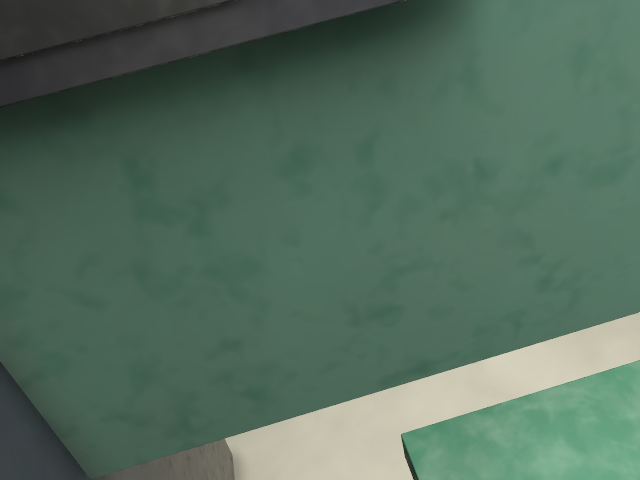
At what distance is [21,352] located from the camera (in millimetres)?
609

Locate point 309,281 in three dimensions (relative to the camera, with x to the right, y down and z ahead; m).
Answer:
(-0.012, 0.046, 0.637)

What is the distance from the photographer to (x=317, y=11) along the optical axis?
40.4 centimetres

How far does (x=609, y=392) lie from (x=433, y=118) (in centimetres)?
41.4

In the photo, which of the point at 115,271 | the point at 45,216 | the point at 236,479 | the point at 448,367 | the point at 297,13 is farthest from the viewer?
the point at 236,479

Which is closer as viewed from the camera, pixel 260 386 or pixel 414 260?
pixel 414 260

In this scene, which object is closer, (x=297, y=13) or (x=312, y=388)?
(x=297, y=13)

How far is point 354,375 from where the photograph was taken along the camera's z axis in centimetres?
73.6

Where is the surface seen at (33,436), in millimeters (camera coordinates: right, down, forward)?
(-319, 219, 633)

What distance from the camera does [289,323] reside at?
66.5 cm

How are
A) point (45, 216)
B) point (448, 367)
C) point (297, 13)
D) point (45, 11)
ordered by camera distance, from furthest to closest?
point (448, 367) > point (45, 216) > point (297, 13) > point (45, 11)

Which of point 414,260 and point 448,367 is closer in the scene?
point 414,260

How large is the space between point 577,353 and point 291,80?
5.143 feet

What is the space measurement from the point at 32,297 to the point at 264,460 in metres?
1.244

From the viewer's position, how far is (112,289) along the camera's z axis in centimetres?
59.0

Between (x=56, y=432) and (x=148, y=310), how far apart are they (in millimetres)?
215

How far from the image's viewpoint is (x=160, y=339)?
639 mm

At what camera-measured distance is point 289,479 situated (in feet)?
5.248

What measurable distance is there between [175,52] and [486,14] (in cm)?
28.5

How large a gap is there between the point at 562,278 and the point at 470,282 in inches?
5.00

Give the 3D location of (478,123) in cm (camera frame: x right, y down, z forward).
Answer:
(15.9, -11.7, 57.2)

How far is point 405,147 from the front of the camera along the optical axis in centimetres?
57.0

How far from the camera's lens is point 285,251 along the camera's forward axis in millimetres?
608
